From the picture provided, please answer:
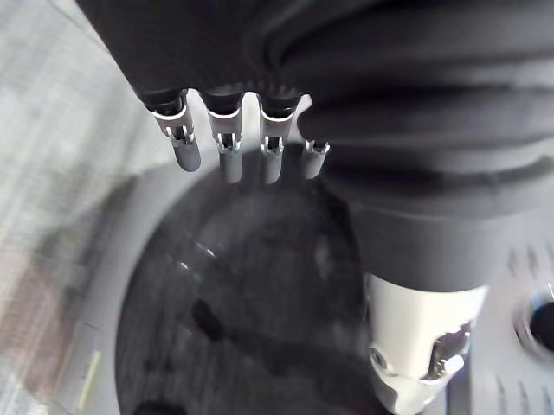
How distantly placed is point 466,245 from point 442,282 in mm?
11

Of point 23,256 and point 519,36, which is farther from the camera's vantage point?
point 23,256

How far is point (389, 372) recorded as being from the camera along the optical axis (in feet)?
0.29

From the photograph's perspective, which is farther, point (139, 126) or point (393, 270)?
point (139, 126)

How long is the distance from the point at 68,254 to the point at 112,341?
0.25 metres

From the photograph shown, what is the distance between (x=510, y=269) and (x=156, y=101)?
0.773ft

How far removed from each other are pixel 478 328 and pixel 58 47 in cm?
83.1

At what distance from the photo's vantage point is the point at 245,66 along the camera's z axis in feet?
0.22

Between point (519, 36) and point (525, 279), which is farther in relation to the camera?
point (525, 279)

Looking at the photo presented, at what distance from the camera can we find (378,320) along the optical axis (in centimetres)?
8.1

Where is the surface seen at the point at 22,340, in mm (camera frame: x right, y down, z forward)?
(-474, 226, 469)

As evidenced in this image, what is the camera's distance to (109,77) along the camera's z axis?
628mm

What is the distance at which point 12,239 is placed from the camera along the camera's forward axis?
1.541ft

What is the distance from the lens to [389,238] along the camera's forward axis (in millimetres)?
64

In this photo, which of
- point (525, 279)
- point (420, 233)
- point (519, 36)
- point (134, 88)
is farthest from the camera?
point (525, 279)

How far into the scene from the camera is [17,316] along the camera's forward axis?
467 millimetres

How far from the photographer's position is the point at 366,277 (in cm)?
8.0

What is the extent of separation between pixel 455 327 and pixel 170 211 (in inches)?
18.48

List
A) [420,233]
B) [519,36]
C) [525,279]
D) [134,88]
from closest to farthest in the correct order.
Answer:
[519,36] < [420,233] < [134,88] < [525,279]

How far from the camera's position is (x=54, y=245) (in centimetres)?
51.9

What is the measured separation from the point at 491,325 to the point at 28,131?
744 mm

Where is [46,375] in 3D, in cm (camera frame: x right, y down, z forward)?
(-45.0, 30.3, 49.1)

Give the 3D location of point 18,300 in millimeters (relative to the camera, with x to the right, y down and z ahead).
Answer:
(-480, 153, 469)
